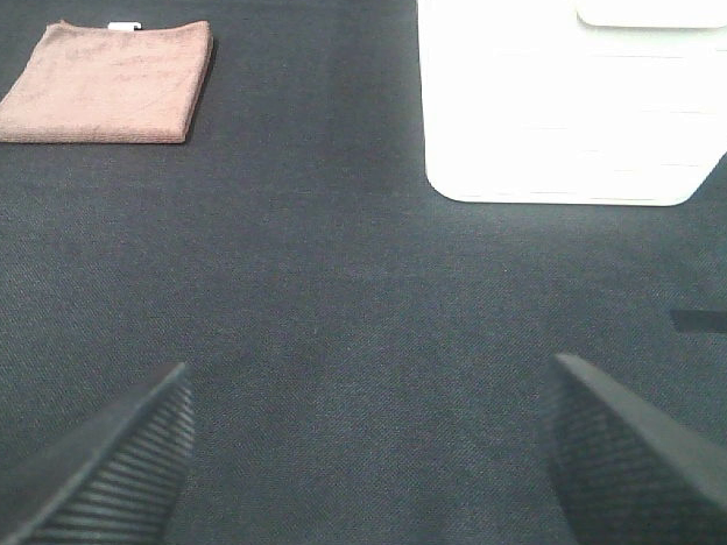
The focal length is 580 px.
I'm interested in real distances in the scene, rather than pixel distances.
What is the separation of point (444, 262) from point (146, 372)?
0.226 meters

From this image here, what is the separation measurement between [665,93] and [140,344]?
382 millimetres

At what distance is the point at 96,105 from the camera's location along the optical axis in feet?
1.737

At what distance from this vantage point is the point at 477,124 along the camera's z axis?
40.4 cm

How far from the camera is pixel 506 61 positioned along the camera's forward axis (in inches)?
14.02

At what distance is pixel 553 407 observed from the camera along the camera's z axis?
115 millimetres

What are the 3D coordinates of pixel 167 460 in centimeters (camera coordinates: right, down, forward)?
(-3.5, 3.3, 10.6)

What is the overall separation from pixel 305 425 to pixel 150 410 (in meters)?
0.280

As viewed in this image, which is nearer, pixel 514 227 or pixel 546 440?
pixel 546 440

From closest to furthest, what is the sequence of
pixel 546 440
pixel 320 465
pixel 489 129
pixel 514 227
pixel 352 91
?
1. pixel 546 440
2. pixel 320 465
3. pixel 489 129
4. pixel 514 227
5. pixel 352 91

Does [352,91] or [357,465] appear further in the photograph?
[352,91]

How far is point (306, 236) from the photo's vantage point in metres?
0.460

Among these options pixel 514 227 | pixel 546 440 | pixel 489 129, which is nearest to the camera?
pixel 546 440

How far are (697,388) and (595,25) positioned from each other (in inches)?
9.45

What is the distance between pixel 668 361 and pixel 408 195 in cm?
22.8

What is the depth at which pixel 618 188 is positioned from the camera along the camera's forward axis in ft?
1.495

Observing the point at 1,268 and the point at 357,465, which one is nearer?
the point at 357,465

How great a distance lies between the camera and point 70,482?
0.250 ft

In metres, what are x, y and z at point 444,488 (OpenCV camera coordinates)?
(0.047, 0.126, 0.348)

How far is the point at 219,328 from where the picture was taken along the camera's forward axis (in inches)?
16.12

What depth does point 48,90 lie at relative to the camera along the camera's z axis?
541mm

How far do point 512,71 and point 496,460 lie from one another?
0.240 metres

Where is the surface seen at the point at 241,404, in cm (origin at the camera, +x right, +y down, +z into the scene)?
(-7.8, 8.4, 37.6)
